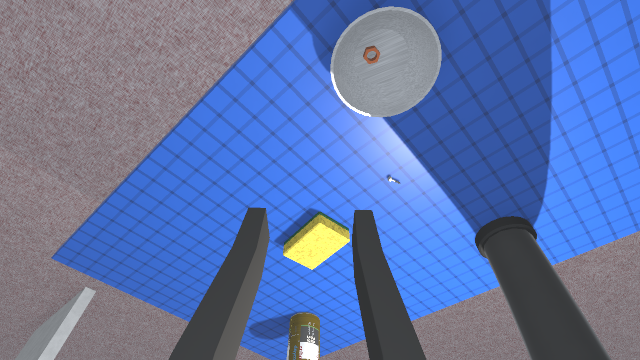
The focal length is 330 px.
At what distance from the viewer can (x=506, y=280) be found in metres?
0.46

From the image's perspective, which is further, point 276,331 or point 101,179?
point 101,179

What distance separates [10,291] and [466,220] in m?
2.77

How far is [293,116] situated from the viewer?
41.5 centimetres

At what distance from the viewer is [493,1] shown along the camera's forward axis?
33.3 cm

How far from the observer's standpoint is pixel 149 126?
1.33 m

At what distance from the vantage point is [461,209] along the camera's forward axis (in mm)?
511

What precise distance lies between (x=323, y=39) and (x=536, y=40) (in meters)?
0.23

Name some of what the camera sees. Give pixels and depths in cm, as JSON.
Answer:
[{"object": "can", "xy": [304, 337], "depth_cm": 65.3}, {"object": "bowl", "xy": [395, 64], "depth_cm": 36.9}, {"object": "sponge", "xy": [316, 241], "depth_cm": 51.8}, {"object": "nut", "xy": [371, 59], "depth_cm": 36.2}]

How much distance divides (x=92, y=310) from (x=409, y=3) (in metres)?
2.70

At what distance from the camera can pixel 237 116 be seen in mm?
415

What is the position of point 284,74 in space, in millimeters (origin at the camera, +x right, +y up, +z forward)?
(-42, 123, 381)

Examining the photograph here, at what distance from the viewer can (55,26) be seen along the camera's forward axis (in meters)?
1.10

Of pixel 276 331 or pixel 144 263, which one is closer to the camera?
pixel 144 263

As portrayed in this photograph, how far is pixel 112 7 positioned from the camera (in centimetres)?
106.4

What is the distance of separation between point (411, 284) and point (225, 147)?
438mm

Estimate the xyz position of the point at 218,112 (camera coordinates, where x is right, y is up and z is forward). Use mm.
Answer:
(-128, 85, 412)

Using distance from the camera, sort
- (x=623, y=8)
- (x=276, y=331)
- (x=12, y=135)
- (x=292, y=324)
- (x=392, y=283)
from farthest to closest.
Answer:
(x=12, y=135) → (x=276, y=331) → (x=292, y=324) → (x=623, y=8) → (x=392, y=283)
